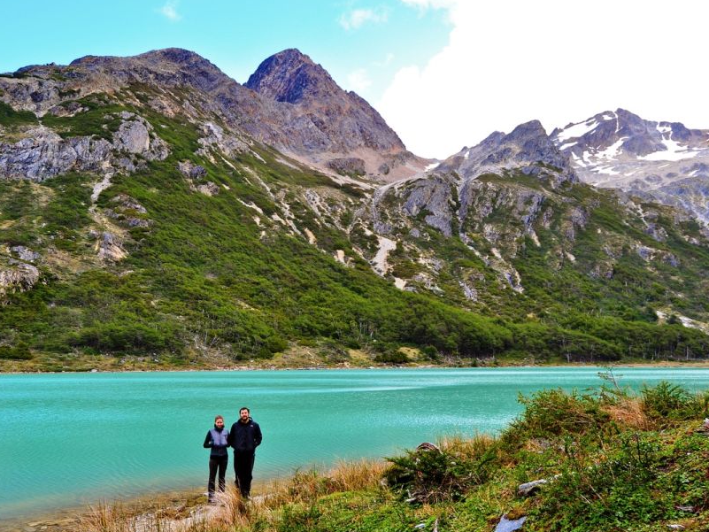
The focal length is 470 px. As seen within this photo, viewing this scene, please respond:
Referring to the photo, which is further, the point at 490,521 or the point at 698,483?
the point at 490,521

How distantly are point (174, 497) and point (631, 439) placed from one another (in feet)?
44.9

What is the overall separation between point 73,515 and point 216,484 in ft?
13.9

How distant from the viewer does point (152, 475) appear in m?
18.0

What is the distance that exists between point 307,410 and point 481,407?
1473 cm

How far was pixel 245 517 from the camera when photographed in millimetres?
9813

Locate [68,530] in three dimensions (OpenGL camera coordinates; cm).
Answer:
(-770, -714, -1210)

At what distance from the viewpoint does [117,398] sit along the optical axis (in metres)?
45.4

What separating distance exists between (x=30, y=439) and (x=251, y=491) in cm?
1772

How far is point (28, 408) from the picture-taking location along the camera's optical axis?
37.2 meters

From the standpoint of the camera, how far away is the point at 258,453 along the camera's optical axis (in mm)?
21755

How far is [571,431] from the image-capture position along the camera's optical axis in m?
11.4

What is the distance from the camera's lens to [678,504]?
5.33 metres

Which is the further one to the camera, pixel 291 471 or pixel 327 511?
pixel 291 471

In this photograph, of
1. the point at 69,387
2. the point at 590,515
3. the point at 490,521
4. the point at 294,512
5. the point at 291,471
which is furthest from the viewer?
the point at 69,387

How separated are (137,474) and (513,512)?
16851 mm

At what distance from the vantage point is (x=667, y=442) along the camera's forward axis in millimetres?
7494

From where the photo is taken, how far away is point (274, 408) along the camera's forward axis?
39290 millimetres

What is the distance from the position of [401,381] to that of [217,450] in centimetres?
6602

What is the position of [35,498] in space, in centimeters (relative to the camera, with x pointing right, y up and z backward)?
(-1063, -778, -1495)

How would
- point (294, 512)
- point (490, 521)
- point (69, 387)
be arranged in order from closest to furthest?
point (490, 521) → point (294, 512) → point (69, 387)

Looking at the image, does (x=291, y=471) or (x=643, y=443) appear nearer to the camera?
(x=643, y=443)

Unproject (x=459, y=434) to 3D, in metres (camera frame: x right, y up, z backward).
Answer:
(3.79, -6.12, -17.07)
